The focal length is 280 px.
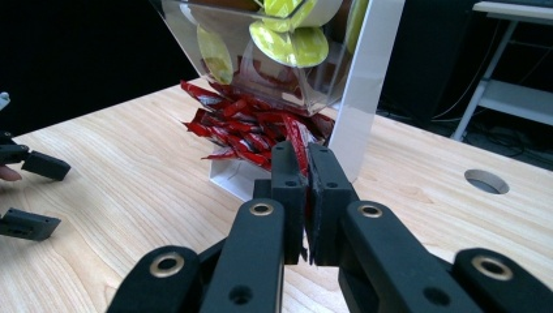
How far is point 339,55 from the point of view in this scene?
20.7cm

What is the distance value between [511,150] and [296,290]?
1896mm

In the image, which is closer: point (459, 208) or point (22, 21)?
point (459, 208)

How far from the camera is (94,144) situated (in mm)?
398

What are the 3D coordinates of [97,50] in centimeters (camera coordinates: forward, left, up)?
(90.7, 57.6, 34.2)

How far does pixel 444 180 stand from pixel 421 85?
1355 mm

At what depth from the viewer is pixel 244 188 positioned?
33.0 cm

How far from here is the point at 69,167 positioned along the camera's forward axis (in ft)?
1.099

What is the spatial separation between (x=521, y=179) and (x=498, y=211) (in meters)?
0.092

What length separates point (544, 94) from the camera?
1476 millimetres

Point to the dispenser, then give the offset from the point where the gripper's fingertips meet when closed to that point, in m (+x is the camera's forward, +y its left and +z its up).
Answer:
[361, 78], offset (0.123, -0.063, 0.071)

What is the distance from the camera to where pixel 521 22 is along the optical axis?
1406 mm

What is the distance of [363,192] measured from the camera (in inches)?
13.22

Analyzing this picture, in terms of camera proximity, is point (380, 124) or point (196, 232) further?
point (380, 124)

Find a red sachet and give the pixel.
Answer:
(296, 138)

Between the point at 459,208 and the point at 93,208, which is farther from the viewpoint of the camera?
the point at 459,208

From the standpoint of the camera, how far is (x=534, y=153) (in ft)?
5.187

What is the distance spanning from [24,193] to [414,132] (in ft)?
1.745

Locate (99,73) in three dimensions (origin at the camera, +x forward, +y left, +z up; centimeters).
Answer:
(93.7, 58.6, 27.5)
